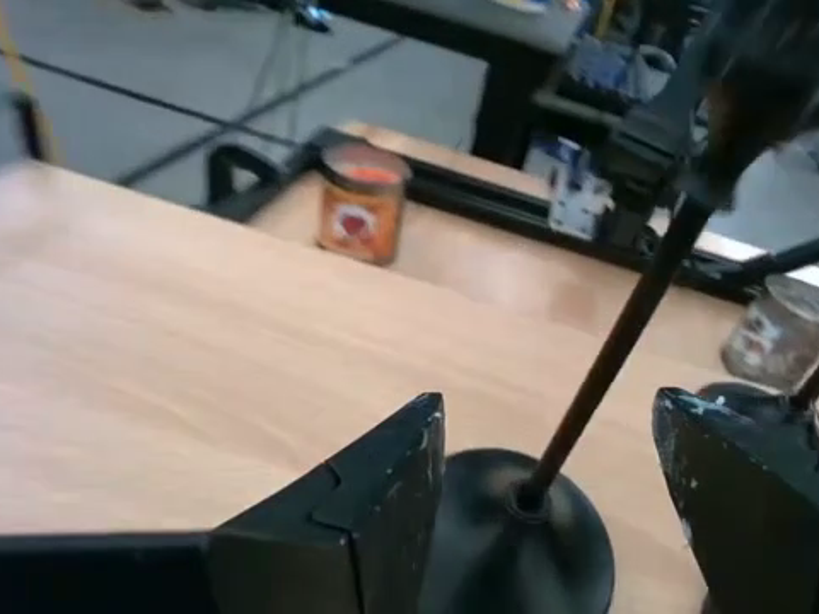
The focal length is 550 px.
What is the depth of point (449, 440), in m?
0.195
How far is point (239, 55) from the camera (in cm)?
310.1
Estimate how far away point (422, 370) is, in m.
0.218
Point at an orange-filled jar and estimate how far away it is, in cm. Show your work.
Location: (365, 173)
Opposite edges: (323, 195), (403, 209)
Apparent size = √((403 - 323)² + (209 - 195)²) = 81 px
Physical size ≈ 6.9 cm
Distance from the camera = focal length · physical size / apparent size = 550 · 6.9 / 81 = 46.9 cm
